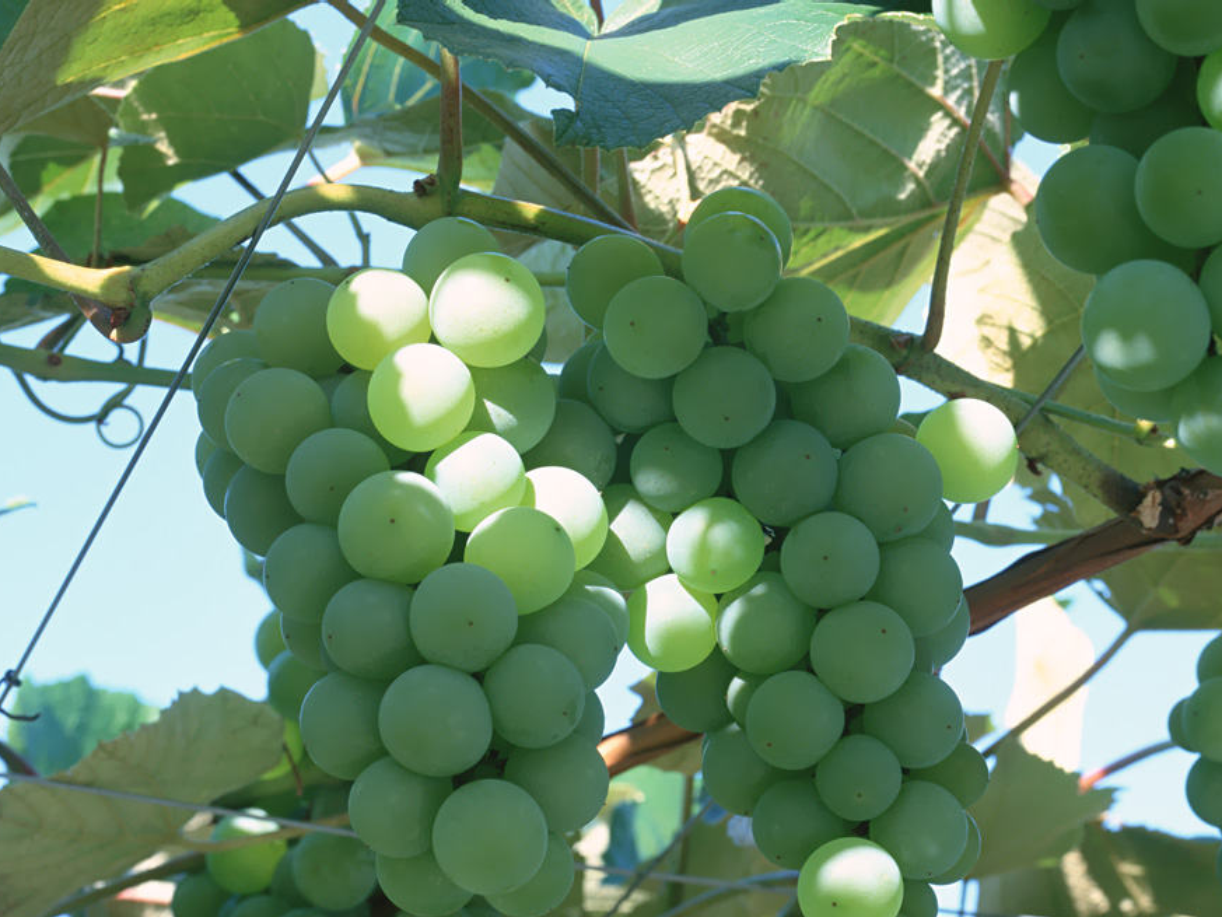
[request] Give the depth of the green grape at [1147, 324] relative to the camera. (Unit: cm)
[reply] 29.7
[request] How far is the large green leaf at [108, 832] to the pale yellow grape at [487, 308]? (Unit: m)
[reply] 0.242
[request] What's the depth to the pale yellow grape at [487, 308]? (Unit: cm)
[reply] 32.1
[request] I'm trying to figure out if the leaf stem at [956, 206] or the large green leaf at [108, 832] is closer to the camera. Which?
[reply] leaf stem
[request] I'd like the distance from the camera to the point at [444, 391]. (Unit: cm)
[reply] 31.6
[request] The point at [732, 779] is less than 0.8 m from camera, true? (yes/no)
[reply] yes
